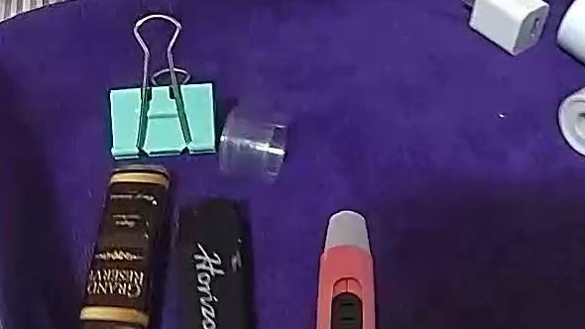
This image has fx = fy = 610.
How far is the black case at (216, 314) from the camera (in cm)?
19.3
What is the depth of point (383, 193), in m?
0.23
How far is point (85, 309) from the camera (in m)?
0.18
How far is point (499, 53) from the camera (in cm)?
29.0
